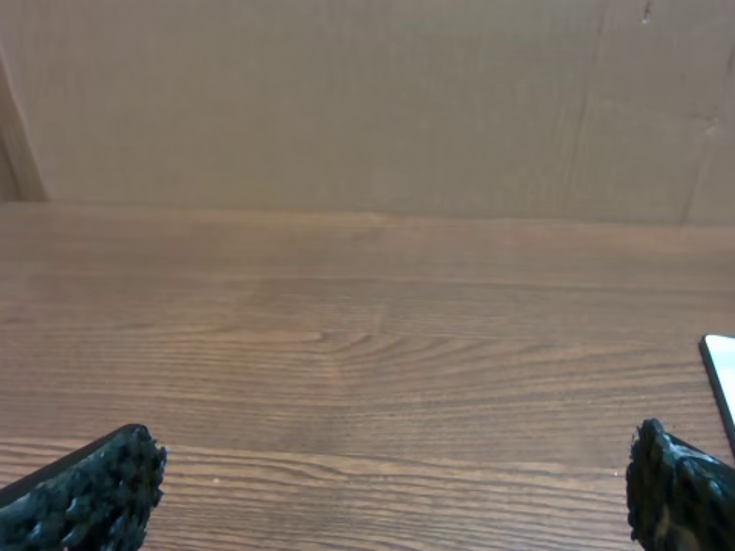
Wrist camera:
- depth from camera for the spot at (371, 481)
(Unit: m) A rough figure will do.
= 0.29
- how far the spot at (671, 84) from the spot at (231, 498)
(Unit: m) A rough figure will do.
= 0.57
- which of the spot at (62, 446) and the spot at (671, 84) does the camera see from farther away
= spot at (671, 84)
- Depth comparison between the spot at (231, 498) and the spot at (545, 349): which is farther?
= spot at (545, 349)
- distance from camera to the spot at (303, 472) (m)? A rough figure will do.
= 0.29
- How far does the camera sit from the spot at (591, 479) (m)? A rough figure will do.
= 0.28
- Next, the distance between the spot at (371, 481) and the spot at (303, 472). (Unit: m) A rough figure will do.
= 0.04
